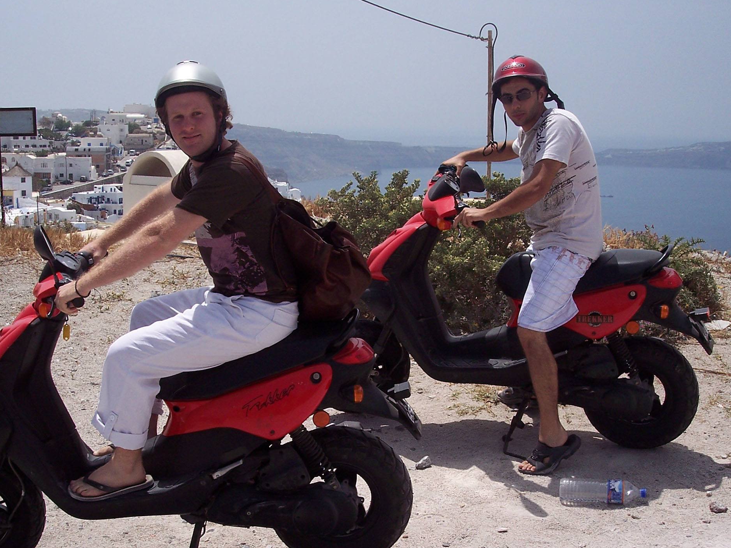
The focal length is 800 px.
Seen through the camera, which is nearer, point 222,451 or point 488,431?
point 222,451

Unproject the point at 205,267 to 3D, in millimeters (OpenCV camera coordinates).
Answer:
(-1620, -66, 8058)

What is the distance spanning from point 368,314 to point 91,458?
3.07 m

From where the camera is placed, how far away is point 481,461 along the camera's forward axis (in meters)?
4.29

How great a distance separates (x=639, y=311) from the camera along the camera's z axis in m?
4.33

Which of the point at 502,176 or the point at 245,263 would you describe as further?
the point at 502,176

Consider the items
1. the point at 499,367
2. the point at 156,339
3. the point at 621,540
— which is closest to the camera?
the point at 156,339

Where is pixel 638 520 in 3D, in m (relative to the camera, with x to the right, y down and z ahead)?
(1.22, 1.11, 3.57)

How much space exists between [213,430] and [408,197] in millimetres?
3985

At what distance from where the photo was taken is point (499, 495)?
3.86 metres

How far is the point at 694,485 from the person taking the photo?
156 inches

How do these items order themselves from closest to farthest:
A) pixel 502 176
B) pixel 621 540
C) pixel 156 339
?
pixel 156 339 < pixel 621 540 < pixel 502 176

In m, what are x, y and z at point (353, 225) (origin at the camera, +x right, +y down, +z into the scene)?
(-0.11, -0.41, 6.77)

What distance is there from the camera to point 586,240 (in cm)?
425

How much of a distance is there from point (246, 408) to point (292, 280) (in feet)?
1.67

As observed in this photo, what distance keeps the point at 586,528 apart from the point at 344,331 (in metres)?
1.45

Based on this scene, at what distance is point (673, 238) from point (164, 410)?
5457 mm

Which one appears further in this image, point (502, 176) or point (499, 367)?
point (502, 176)

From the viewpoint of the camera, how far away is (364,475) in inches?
119

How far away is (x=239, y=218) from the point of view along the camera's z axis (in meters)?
2.84

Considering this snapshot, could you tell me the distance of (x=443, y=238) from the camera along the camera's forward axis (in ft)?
20.4

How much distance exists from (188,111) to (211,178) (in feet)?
0.95

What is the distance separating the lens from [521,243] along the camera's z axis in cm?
676
